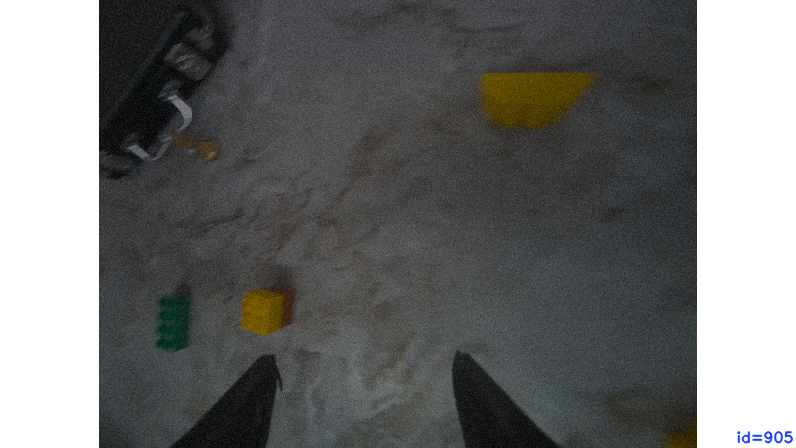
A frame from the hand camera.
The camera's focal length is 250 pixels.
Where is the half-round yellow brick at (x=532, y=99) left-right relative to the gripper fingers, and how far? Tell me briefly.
It's 10.7 centimetres to the right.
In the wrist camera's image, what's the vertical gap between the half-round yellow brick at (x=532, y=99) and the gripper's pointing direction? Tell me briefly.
You need 8.2 centimetres up.
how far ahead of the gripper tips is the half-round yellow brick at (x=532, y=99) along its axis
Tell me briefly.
Something like 11.8 centimetres.
